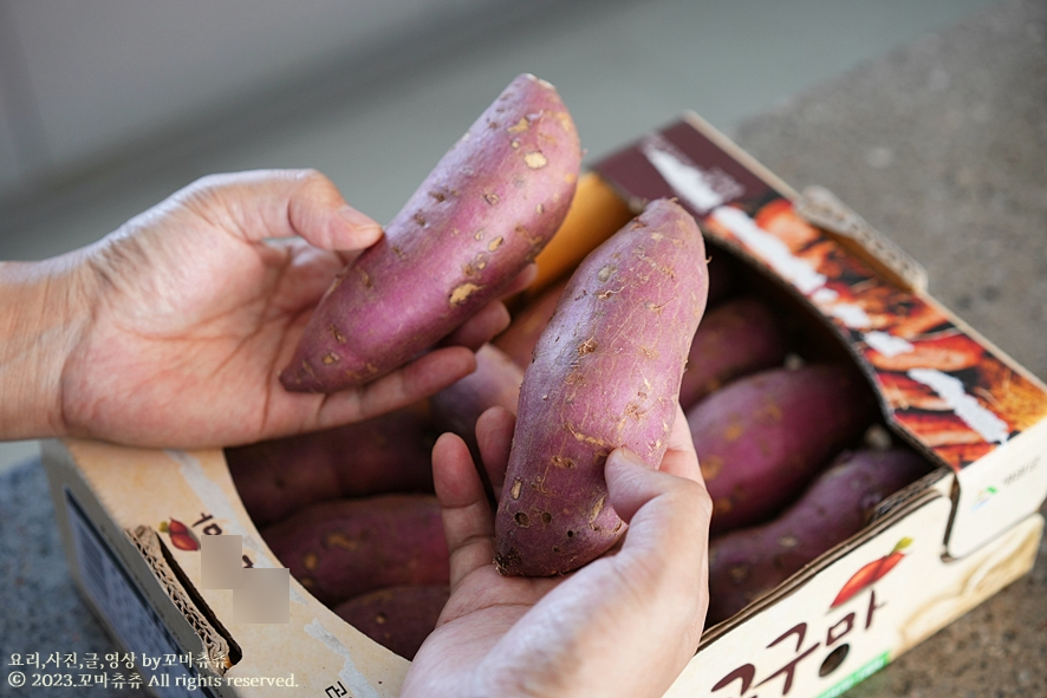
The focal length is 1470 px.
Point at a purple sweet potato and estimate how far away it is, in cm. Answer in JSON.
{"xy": [598, 391], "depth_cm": 52.9}
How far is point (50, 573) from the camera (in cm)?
72.2
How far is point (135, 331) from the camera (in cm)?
63.3
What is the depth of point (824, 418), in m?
0.67
